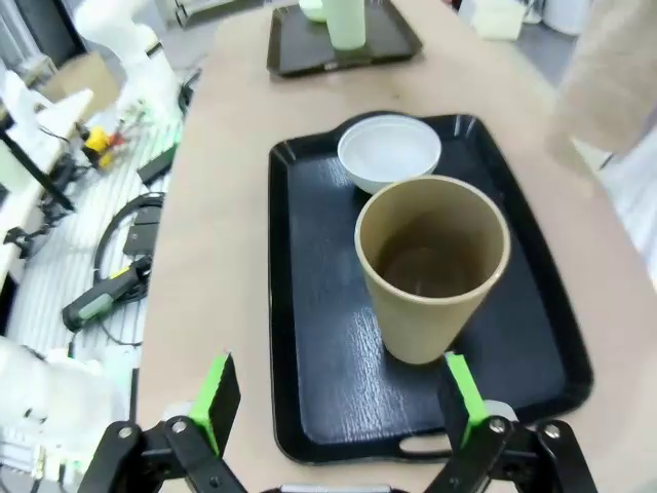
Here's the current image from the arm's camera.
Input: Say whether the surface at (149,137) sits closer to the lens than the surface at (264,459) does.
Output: no
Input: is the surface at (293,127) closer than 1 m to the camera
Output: yes
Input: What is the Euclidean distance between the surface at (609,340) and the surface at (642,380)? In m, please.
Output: 0.060 m
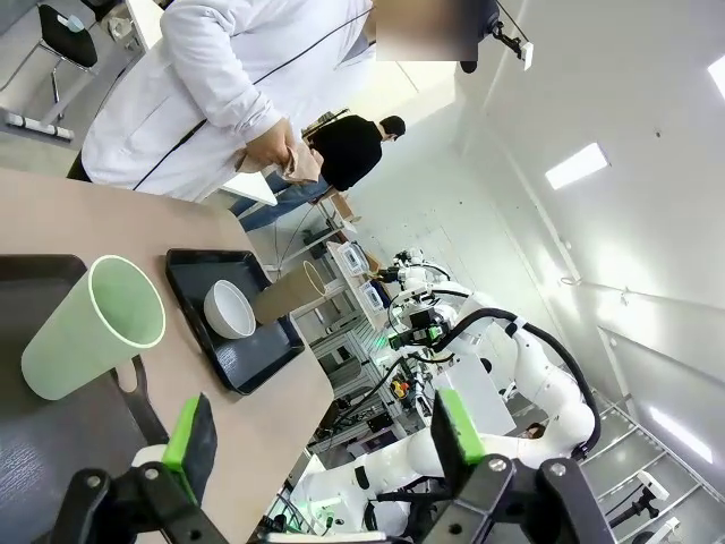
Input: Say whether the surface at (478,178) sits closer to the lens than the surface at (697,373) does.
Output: no
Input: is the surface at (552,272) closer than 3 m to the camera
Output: no
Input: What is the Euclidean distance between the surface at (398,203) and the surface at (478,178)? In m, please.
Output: 1.156 m
